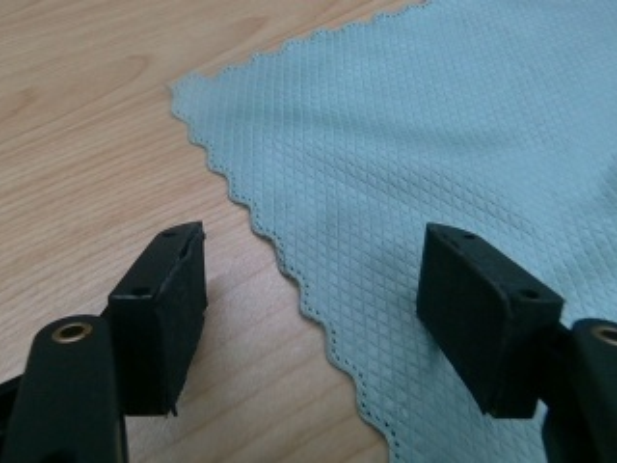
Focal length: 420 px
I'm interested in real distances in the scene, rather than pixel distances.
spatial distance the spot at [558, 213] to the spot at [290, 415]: 4 inches.
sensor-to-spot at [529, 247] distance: 4 inches.
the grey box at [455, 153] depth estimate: Not in view.
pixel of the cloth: [459, 124]
